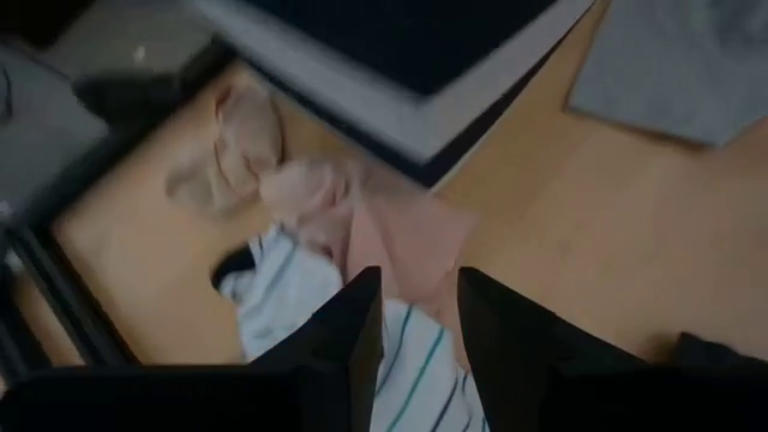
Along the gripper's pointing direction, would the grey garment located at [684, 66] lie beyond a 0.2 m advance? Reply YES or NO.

YES

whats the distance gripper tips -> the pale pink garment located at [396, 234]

It's 0.184 m.

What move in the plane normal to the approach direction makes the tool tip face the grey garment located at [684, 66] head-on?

0.233 m to the right and 0.066 m up to line up with the grey garment located at [684, 66].

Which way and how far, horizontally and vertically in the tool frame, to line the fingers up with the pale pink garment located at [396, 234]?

The sideways and vertical offset from the gripper's axis to the pale pink garment located at [396, 234] is 0.004 m to the left and 0.055 m down.

